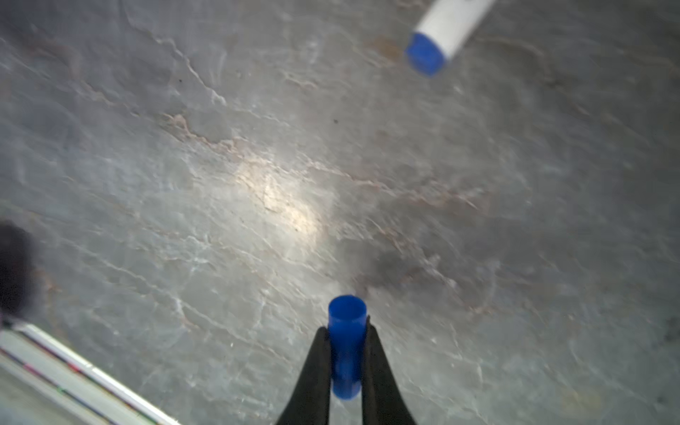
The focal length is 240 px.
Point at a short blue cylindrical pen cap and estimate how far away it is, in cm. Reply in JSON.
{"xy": [345, 342], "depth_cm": 7.8}
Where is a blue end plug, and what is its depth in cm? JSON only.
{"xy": [426, 55], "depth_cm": 7.6}
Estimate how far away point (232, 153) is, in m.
0.104
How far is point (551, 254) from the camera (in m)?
0.099
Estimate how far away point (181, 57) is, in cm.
9.6
